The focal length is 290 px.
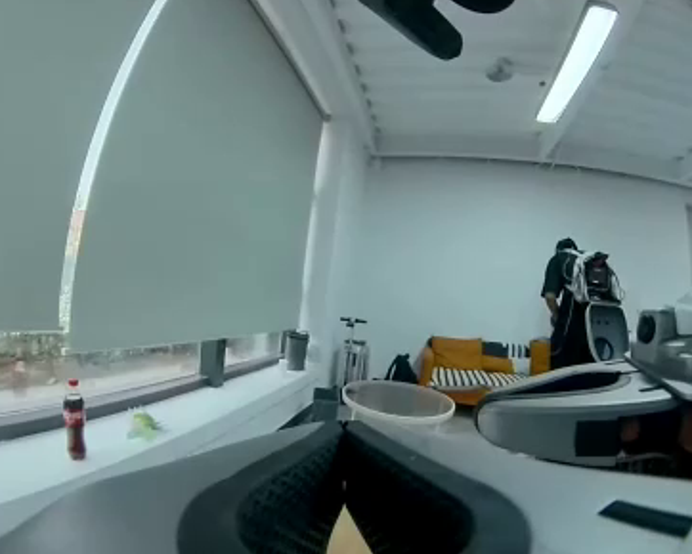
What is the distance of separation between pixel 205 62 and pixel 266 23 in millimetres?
708

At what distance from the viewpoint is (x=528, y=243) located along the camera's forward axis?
9.914 ft

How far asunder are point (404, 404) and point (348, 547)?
1125 millimetres

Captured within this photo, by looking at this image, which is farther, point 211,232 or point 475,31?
point 475,31

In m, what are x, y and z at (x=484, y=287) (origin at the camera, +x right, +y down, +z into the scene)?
(1.565, 0.115, 3.082)

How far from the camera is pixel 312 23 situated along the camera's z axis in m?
1.588

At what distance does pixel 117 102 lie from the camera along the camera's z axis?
74.2cm

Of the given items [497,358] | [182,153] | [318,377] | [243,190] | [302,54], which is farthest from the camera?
[497,358]

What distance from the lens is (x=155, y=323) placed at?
1.018m

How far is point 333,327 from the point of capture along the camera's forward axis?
8.583 feet

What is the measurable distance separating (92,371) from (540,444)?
1.354 meters

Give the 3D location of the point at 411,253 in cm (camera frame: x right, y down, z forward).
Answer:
(76.8, -28.0, 330.9)

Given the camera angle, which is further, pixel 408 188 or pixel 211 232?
pixel 408 188

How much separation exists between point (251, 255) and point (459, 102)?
250.0 cm

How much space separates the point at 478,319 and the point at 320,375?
6.164ft

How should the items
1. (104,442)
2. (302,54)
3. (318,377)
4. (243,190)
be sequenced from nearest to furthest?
(104,442) → (243,190) → (302,54) → (318,377)

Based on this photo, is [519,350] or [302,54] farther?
[519,350]

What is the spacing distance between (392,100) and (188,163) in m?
2.325

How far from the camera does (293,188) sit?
208.1 centimetres

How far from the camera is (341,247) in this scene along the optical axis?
8.683 ft

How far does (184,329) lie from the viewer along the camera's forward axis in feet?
3.834

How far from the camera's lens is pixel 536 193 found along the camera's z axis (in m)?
3.053

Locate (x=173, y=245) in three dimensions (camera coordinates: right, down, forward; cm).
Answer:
(-71.4, -13.3, 108.2)
